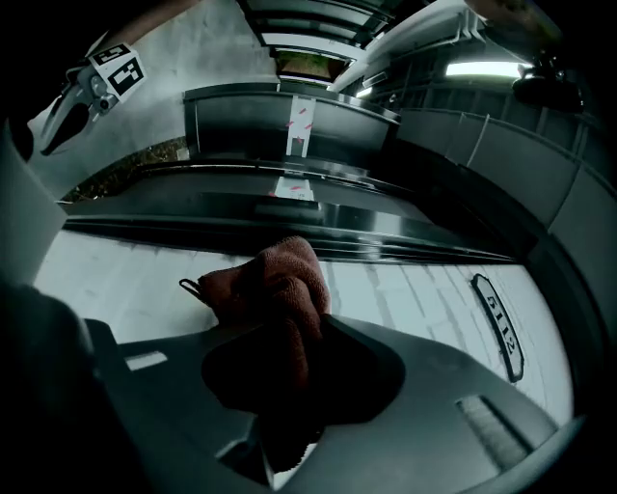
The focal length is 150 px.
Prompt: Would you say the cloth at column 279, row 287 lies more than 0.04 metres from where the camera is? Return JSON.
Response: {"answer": true}

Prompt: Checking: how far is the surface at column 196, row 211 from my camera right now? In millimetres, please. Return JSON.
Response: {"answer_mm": 172}

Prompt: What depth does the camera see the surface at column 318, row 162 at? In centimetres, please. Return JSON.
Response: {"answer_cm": 175.8}

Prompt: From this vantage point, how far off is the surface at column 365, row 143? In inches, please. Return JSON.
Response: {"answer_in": 62.9}

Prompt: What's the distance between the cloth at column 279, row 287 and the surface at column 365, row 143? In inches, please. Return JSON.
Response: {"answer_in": 85.3}

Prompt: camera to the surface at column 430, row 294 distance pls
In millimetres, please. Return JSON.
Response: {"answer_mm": 189}

